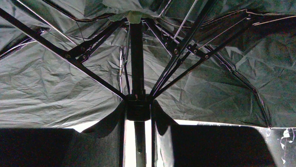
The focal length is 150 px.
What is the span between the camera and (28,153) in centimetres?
3.0

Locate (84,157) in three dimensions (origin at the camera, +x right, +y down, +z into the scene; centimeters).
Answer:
(-1.3, 1.5, 3.1)

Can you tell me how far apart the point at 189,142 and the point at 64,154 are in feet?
0.08

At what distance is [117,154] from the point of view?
0.05 m

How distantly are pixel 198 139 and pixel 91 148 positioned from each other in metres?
0.02

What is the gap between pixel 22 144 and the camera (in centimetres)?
3.1

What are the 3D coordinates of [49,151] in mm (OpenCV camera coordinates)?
(-20, 13, 30)

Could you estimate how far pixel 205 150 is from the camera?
0.03 metres

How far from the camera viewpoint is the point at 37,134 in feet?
0.11

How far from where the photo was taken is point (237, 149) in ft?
0.10

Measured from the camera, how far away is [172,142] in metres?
0.03

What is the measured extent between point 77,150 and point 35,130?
1.1cm

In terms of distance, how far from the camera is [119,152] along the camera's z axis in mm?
52

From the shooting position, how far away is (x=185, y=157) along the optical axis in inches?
1.17

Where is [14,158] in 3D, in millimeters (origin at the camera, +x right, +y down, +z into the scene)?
(-26, 14, 29)

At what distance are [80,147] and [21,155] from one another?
0.036 ft

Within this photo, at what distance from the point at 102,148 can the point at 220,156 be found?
0.03 m
